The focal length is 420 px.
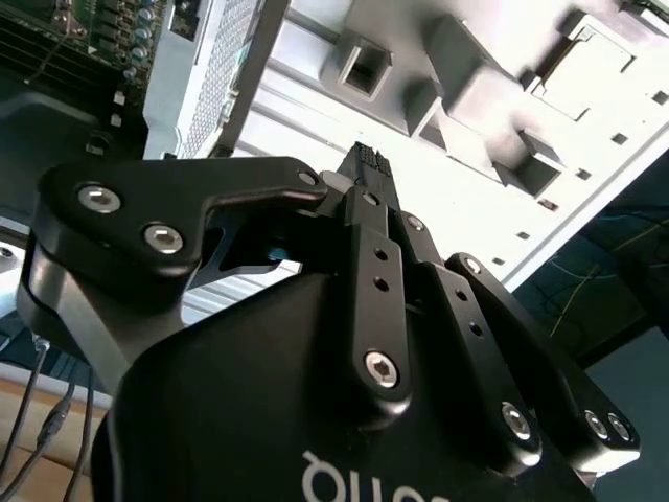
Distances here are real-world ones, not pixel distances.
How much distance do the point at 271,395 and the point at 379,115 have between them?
1.051ft

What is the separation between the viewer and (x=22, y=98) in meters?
0.327

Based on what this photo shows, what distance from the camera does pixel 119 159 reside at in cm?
32.7

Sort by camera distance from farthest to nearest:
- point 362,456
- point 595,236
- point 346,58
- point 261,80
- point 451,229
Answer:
1. point 595,236
2. point 451,229
3. point 261,80
4. point 346,58
5. point 362,456

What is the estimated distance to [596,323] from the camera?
1666mm

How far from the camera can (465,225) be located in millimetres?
419

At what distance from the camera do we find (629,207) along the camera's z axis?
1.277 metres

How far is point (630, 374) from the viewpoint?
1.641 m

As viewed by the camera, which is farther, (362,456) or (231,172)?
(231,172)

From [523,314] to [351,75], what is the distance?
0.792 ft

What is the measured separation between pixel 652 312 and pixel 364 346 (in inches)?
61.21

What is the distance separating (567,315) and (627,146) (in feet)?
4.913

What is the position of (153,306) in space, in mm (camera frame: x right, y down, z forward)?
(-32, 10, 75)

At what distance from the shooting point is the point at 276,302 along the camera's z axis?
0.268 ft

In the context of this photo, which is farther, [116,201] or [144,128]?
[144,128]

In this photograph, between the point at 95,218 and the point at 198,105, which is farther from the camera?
the point at 198,105

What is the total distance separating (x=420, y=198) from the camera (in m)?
0.401

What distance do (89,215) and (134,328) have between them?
2.1 centimetres

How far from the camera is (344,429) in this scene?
66 mm

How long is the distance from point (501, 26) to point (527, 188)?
0.132 m

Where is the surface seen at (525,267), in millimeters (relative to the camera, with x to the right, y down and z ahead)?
(210, 19, 448)

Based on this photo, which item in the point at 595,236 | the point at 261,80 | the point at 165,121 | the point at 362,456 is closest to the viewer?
the point at 362,456

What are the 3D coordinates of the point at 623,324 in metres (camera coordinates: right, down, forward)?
(1.182, 0.305, 1.663)
